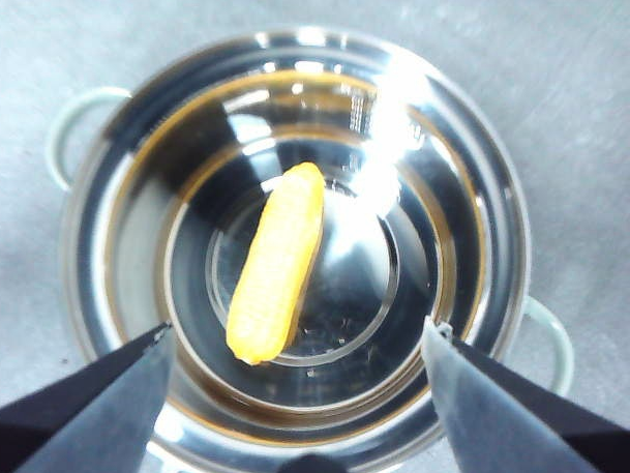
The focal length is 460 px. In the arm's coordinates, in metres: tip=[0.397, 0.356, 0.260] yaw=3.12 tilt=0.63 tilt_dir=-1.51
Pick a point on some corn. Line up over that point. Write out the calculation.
Corn: pixel (265, 303)
Spot straight below the gripper: (323, 364)
Offset right in the picture: about -0.033 m
Offset up in the picture: about 0.032 m
Picture right, in the arm's axes = (cos(yaw), sin(yaw)) = (cos(3.12), sin(3.12)) = (-1.000, 0.022)
Picture up, in the arm's axes = (-sin(yaw), cos(yaw)) = (-0.022, -1.000)
Move = offset right * picture right + offset up * picture up = -0.033 * (-1.000, 0.022) + 0.032 * (-0.022, -1.000) = (0.032, -0.033) m
Target = tip + move = (0.397, 0.356) + (0.032, -0.033) = (0.429, 0.323) m
Distance to move = sqrt(0.032^2 + (-0.033)^2) = 0.046 m
Lined up already (within 0.02 m)? 0.046 >= 0.02, so no
